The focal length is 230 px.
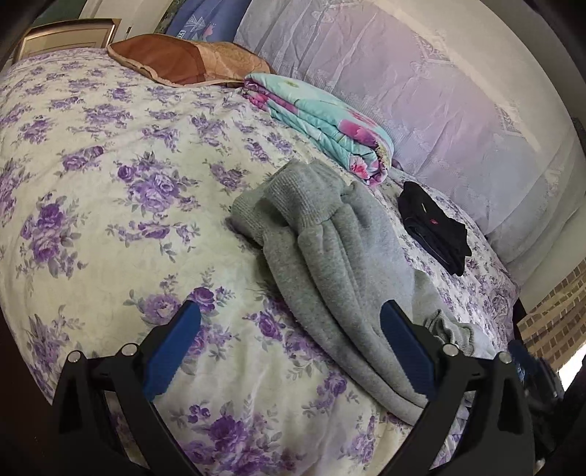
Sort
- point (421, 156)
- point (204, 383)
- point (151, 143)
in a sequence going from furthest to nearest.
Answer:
point (421, 156) → point (151, 143) → point (204, 383)

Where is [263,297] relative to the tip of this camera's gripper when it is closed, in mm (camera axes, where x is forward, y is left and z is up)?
(17, 17, -3)

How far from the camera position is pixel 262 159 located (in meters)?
0.300

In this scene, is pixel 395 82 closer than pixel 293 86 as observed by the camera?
No

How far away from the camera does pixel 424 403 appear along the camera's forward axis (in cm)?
12.7

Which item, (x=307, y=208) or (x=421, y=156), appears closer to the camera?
(x=307, y=208)

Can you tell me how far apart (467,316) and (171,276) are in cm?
61.6

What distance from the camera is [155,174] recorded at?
15.9cm

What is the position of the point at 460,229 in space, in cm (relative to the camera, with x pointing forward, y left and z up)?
(57.0, -54.9, 3.6)

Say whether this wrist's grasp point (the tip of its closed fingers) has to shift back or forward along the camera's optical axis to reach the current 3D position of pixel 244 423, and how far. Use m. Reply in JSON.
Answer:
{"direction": "back", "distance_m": 0.047}

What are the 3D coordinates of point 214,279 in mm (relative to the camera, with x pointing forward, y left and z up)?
(135, 48, -25)

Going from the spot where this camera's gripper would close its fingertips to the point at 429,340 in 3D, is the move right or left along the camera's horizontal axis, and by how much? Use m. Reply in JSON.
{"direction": "right", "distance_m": 0.056}

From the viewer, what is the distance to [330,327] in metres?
0.133

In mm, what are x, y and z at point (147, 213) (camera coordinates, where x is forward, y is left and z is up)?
(134, 99, 19)

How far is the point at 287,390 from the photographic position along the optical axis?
10.7 cm

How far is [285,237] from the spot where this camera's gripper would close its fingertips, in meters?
0.043

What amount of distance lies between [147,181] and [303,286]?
5.67 inches

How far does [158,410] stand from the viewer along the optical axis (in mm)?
67

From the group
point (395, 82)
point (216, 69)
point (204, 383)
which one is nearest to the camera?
point (204, 383)

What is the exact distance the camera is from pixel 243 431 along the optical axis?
0.263 ft

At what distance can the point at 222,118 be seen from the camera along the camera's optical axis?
31.5cm

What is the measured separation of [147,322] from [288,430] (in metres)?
0.095

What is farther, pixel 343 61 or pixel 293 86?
pixel 343 61

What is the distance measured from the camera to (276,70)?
0.772 meters

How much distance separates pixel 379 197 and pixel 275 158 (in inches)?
12.37

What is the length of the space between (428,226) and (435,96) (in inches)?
22.86

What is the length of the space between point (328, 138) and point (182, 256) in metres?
0.470
